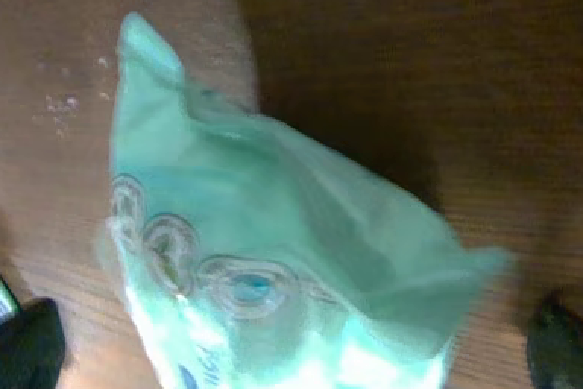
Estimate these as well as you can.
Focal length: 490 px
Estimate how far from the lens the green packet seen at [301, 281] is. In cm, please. 8
